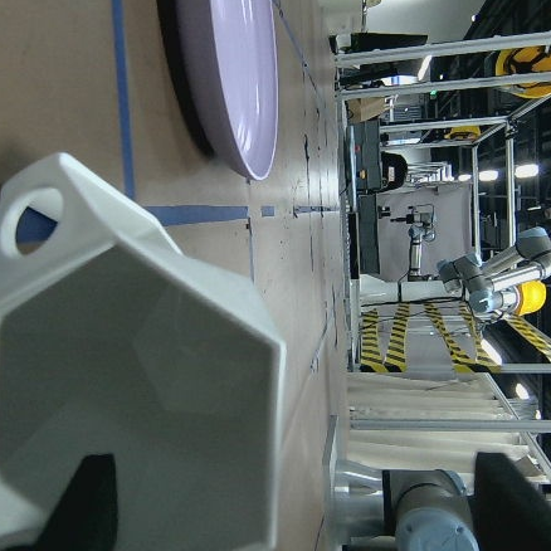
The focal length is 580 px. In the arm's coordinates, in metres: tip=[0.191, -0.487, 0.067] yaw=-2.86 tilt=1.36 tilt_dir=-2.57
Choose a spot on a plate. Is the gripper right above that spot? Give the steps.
Plate: pixel (225, 15)
Going straight down, the gripper lands at: (53, 453)
Gap right in the image ~ 0.188 m
Gap up in the image ~ 0.261 m
Image right, in the arm's axes = (cos(yaw), sin(yaw)) = (cos(-2.86), sin(-2.86)) = (-0.961, -0.278)
Image up, in the arm's axes = (-sin(yaw), cos(yaw)) = (0.278, -0.961)
Move = gap right * image right + gap up * image up = 0.188 * (-0.961, -0.278) + 0.261 * (0.278, -0.961) = (-0.108, -0.303) m
Goal = tip + move = (0.191, -0.487) + (-0.108, -0.303) = (0.083, -0.790) m
Distance to move = sqrt((-0.108)**2 + (-0.303)**2) = 0.322 m
Lined up (within 0.02 m)? 0.322 >= 0.02, so no
